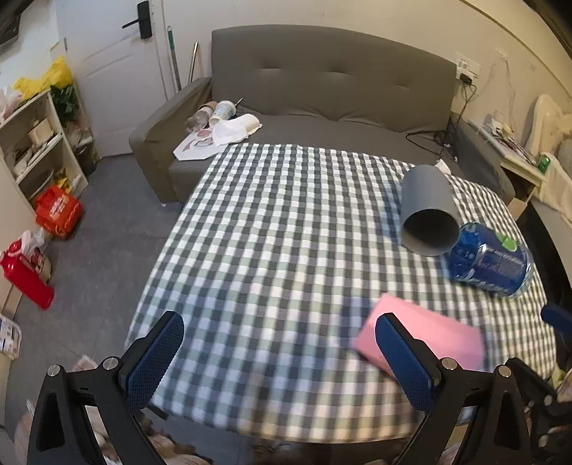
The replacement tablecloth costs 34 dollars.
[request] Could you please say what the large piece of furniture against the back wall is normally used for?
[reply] Sitting or lounging on
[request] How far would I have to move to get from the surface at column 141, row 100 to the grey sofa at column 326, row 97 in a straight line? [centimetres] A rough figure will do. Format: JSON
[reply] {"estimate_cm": 110}
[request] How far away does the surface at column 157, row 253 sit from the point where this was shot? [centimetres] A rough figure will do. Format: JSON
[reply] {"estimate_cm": 88}
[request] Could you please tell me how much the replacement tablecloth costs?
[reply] The replacement tablecloth costs 34 dollars.
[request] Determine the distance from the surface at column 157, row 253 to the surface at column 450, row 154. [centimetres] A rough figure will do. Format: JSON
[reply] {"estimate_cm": 139}
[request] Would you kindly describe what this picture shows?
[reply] A room is seen from above a cloth-covered table holding a grey cylindrical object, a blue patterned object and a pink block-like object, with a sofa behind it and dark gripper parts in the foreground.
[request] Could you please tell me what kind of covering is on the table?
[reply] The table is covered with a black and white checked cloth.
